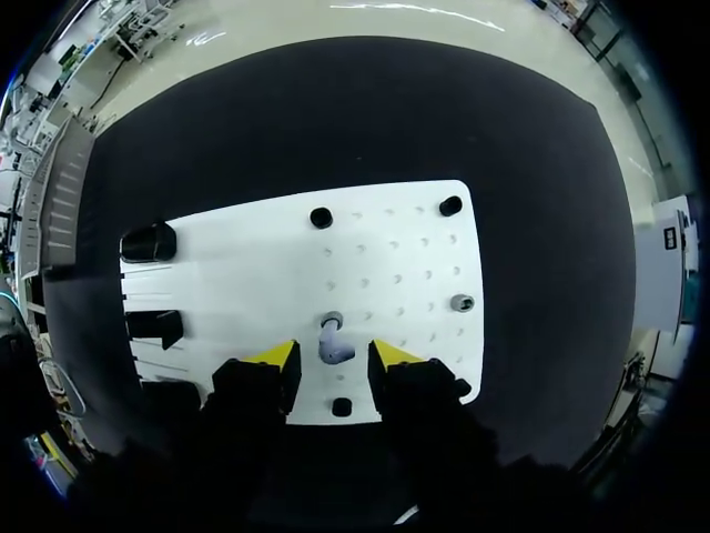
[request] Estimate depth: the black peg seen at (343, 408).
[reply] Estimated at 12.6 centimeters.
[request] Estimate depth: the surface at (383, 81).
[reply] Estimated at 15.2 centimeters.
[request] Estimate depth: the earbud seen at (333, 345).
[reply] Estimated at 10.9 centimeters.
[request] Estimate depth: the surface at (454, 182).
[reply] Estimated at 13.8 centimeters.
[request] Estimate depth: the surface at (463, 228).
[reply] Estimated at 13.6 centimeters.
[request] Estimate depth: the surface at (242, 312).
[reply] Estimated at 14.0 centimeters.
